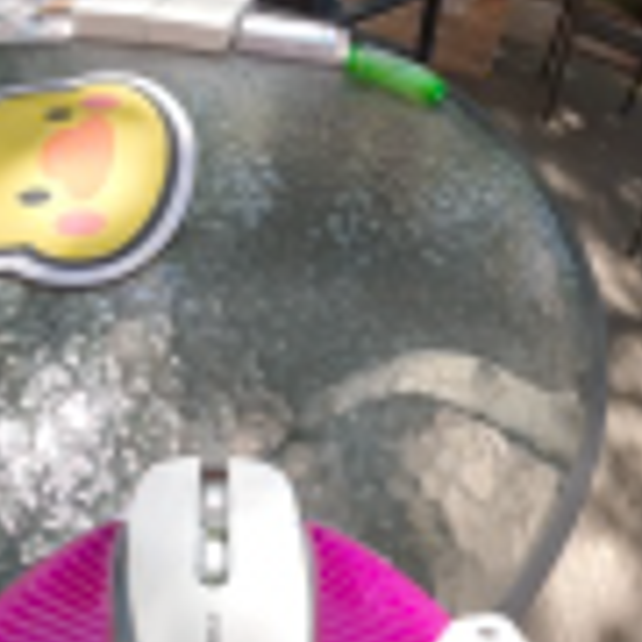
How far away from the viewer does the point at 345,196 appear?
1.304 ft

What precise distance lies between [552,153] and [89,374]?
2206mm

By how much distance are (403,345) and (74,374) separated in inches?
6.28

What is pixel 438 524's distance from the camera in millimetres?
247

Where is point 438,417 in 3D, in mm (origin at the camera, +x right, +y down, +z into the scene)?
(56, 45, 287)

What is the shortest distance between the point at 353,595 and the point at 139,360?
7.34 inches

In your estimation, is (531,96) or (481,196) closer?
(481,196)

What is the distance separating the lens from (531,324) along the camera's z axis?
34.5 centimetres

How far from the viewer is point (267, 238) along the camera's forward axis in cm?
35.2

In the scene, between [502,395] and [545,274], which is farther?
[545,274]

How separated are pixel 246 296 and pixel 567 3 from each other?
2682 millimetres

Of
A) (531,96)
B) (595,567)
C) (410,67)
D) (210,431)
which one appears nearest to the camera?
(210,431)

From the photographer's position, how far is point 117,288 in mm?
303

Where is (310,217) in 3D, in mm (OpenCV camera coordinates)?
(-5, -62, 374)

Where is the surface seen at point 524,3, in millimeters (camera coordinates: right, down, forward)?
(1194, -1701, 2990)

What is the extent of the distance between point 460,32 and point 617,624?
2.26m

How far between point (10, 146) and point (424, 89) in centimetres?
34.5

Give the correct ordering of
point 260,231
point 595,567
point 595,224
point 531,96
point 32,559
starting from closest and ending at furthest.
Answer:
point 32,559
point 260,231
point 595,567
point 595,224
point 531,96

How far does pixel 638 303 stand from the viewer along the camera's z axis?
1.62 meters

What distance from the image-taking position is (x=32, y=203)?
13.23 inches

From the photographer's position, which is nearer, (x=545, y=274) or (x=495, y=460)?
(x=495, y=460)

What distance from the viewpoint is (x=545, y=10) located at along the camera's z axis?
3029 millimetres

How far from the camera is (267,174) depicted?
39.7 centimetres
